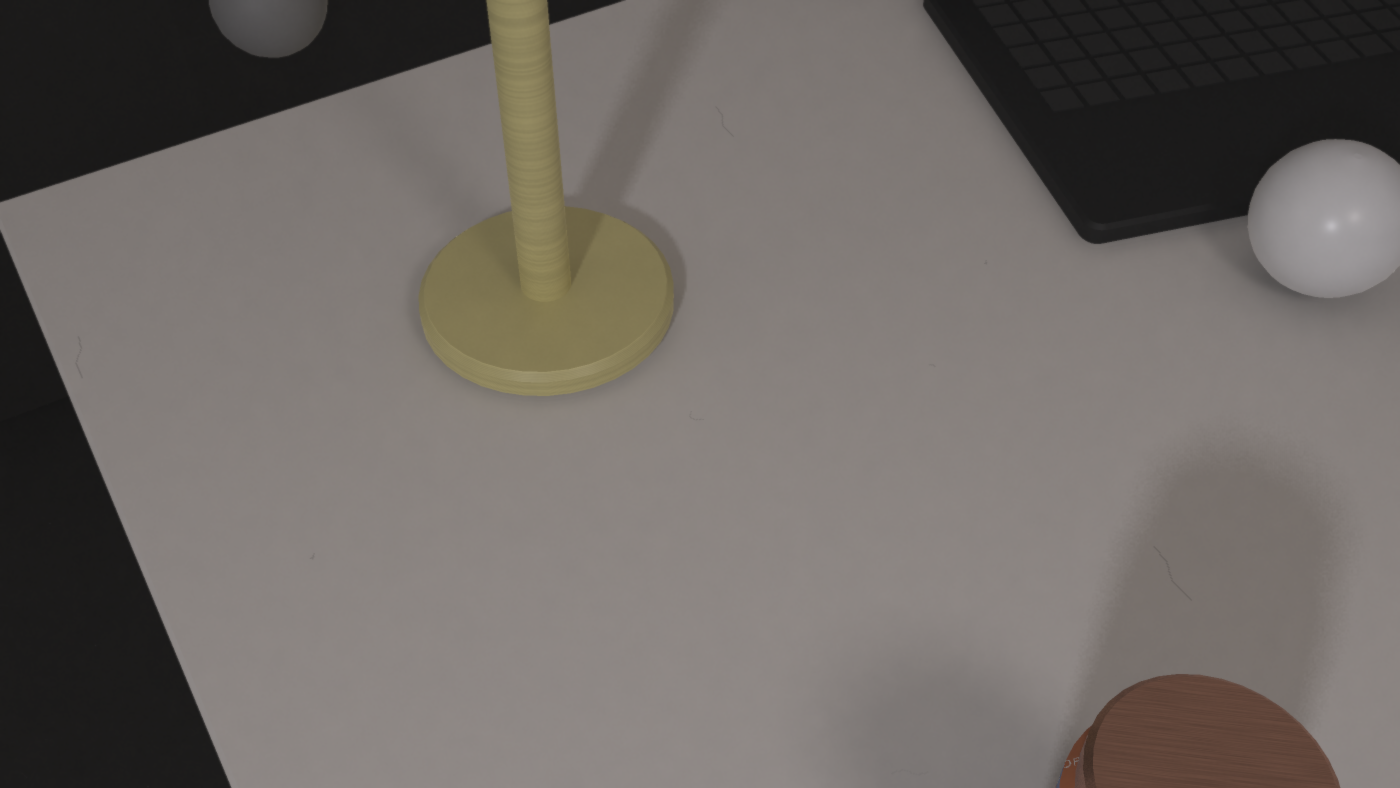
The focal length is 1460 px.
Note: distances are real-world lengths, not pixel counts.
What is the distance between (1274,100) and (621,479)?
15.18 inches

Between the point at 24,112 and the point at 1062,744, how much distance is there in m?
1.167

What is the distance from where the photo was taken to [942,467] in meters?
0.571

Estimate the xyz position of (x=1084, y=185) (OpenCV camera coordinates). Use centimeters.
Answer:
(17.6, -9.5, 66.9)

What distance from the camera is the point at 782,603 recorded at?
1.732ft

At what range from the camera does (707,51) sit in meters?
0.760

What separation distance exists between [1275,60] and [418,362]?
452 mm

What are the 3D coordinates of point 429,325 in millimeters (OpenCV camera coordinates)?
(-112, -28, 605)

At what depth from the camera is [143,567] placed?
539 millimetres

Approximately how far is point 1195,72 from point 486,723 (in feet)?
1.568

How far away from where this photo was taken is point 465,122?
719 mm

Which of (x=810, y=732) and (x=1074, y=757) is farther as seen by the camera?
(x=810, y=732)

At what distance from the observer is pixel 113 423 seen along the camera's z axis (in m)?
0.585

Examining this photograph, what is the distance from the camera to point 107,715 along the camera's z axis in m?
1.296

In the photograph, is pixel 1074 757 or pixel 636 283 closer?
pixel 1074 757

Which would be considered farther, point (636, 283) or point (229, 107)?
point (229, 107)

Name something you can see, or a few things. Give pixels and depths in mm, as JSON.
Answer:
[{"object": "ball", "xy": [1328, 218], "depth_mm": 591}]

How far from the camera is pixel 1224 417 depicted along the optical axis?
589mm
